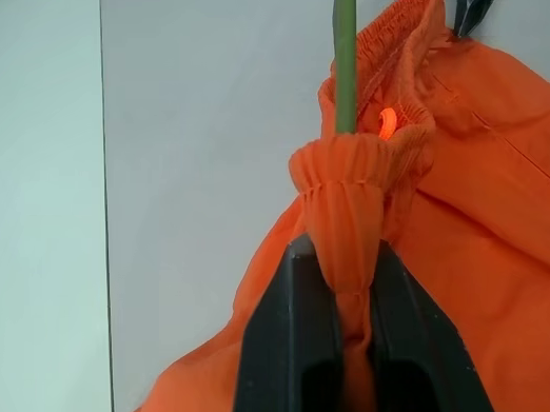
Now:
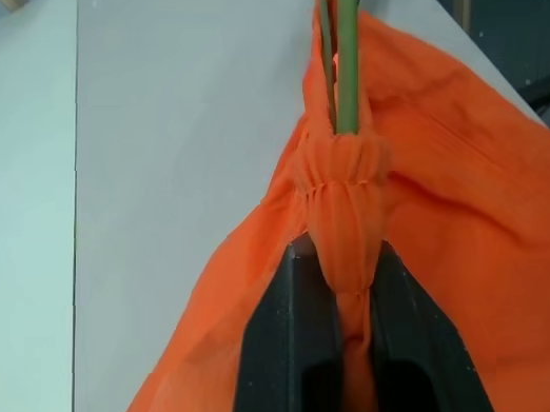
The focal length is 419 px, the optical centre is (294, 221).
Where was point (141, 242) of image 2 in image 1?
[169, 203]
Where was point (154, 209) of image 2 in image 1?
[182, 168]
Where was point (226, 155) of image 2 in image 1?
[256, 112]
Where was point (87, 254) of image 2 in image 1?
[116, 213]
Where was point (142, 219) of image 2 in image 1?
[170, 179]
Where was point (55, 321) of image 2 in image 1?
[85, 280]
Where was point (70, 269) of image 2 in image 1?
[98, 227]
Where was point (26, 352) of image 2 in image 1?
[59, 309]
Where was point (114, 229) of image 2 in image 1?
[141, 188]
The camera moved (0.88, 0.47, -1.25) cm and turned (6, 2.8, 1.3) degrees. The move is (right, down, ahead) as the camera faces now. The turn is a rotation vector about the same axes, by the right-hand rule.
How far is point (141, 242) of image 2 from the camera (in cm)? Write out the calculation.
Match in image 1: (169, 203)
Lens distortion: small
Corrected for the turn = (169, 203) rotated by (-6, -2.8, -1.3) degrees = (146, 250)
Disparity in y = 250 - 242 = 8 px, too small to triangulate
Depth by eye: about 32.3 cm
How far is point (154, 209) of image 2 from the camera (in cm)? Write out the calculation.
Match in image 1: (182, 168)
Lens distortion: small
Corrected for the turn = (182, 168) rotated by (-6, -2.8, -1.3) degrees = (160, 215)
Disparity in x = 160 - 154 = 6 px, too small to triangulate
Depth by eye: about 33.6 cm
